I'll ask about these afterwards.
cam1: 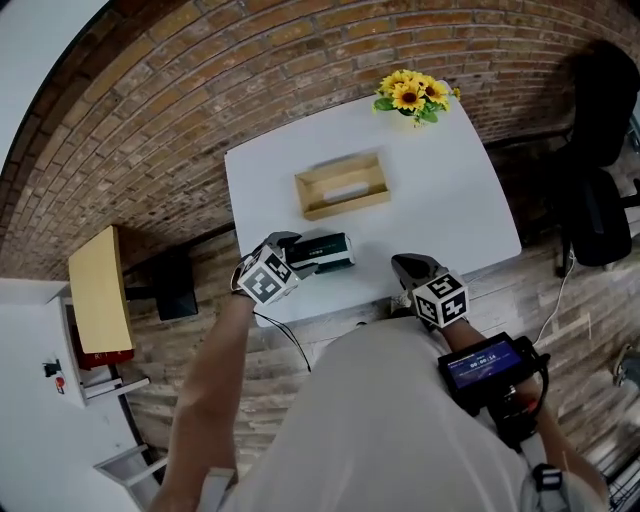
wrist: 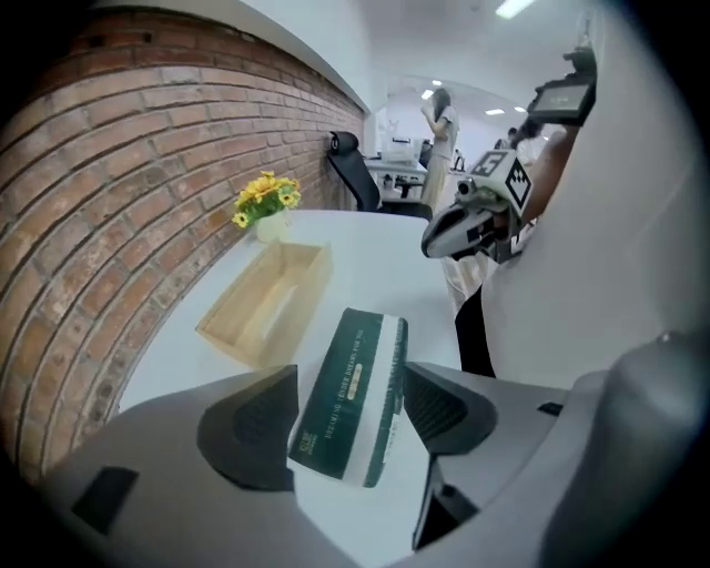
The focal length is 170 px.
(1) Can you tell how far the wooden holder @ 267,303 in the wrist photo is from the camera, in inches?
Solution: 11.9 inches.
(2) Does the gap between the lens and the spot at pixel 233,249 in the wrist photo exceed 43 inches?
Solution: Nope.
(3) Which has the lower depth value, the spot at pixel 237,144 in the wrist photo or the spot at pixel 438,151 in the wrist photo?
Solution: The spot at pixel 237,144 in the wrist photo.
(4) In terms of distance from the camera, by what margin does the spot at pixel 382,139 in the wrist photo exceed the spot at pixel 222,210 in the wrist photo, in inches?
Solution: 34.8 inches.
